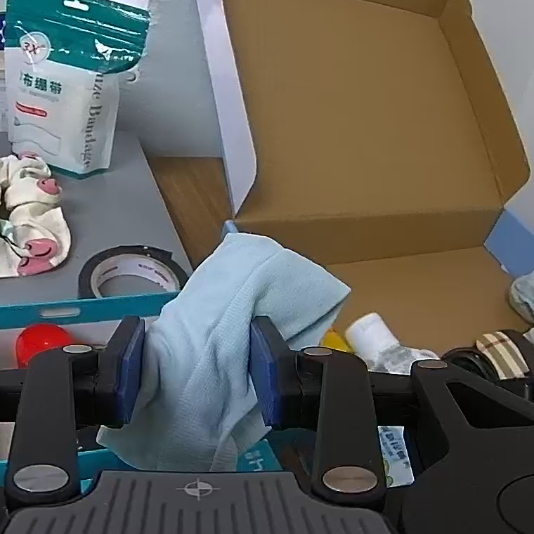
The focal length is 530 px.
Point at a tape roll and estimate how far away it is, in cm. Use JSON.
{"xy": [153, 264], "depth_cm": 33.3}
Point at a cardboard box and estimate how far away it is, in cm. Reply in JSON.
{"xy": [372, 147], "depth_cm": 44.6}
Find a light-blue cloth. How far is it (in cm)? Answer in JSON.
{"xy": [196, 417], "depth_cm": 13.2}
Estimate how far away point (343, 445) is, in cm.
6.9
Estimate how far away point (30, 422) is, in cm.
7.4
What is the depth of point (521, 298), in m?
0.407
